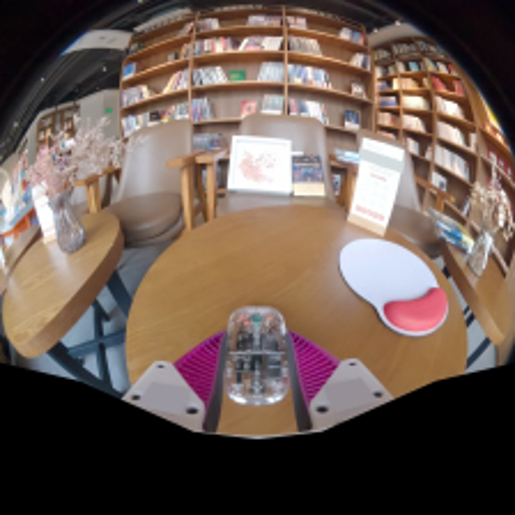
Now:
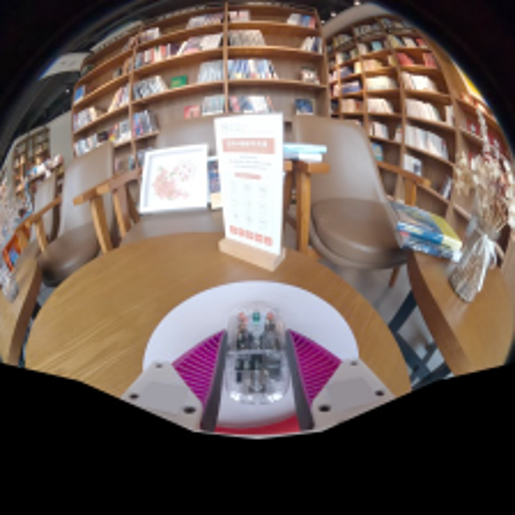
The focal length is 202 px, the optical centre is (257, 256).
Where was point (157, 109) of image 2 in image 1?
[214, 98]
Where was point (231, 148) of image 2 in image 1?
[370, 158]
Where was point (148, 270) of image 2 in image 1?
[300, 225]
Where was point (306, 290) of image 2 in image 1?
[402, 248]
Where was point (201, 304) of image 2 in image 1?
[355, 247]
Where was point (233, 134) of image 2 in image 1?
[374, 151]
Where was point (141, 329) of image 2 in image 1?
[324, 258]
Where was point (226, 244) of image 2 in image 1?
[351, 217]
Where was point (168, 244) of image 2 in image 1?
[303, 212]
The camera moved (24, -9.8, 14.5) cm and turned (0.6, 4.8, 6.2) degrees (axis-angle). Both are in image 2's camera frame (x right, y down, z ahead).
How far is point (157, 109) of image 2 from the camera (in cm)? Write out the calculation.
Same point in image 1: (214, 98)
Lens distortion: too large to triangulate
Depth by eye ≈ 137.8 cm
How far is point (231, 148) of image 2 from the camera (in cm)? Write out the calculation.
Same point in image 1: (370, 158)
Lens distortion: too large to triangulate
Depth by eye ≈ 24.6 cm
